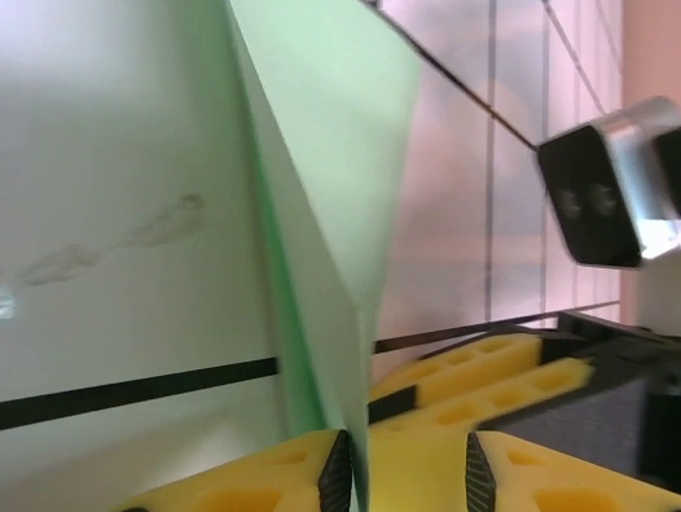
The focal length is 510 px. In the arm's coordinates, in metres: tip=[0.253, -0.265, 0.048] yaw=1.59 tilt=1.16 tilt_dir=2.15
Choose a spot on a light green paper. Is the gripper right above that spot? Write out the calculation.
Light green paper: at (330, 75)
Where the gripper would land: (255, 428)
Error right in the picture ≈ 0.023 m
Error up in the picture ≈ 0.087 m
Picture right, in the arm's axes = (cos(yaw), sin(yaw)) = (cos(1.59), sin(1.59)) = (-0.019, 1.000)
Picture up, in the arm's axes = (-sin(yaw), cos(yaw)) = (-1.000, -0.019)
Move = error right × picture right + error up × picture up = 0.023 × (-0.019, 1.000) + 0.087 × (-1.000, -0.019) = (-0.087, 0.021) m
New position = tip + move = (0.253, -0.265) + (-0.087, 0.021) = (0.166, -0.244) m
Length of the move = √((-0.087)² + 0.021²) = 0.089 m
Lined up (within 0.02 m)? 0.089 ≥ 0.02, so no
